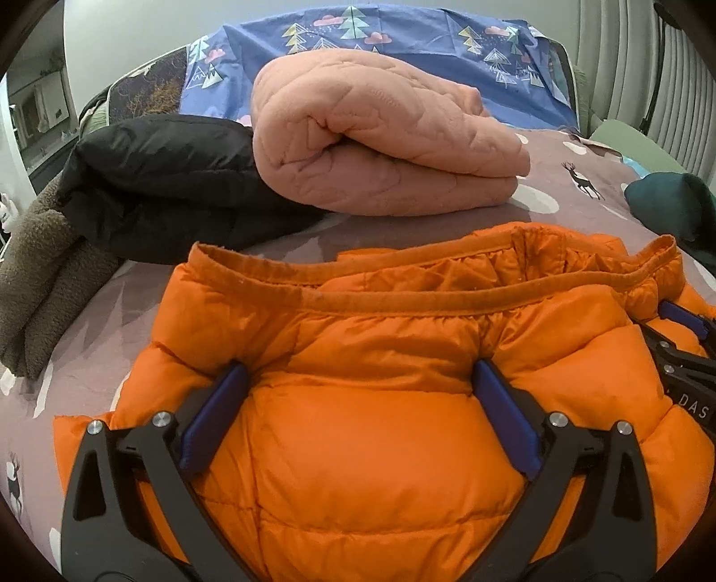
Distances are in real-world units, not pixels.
- point-to-point distance the spot at pixel 133,216–the spot at pixel 580,355: 0.27m
- range the spot at pixel 142,258 to the spot at pixel 425,183: 0.21m
- the spot at pixel 580,355 depth value: 0.09m
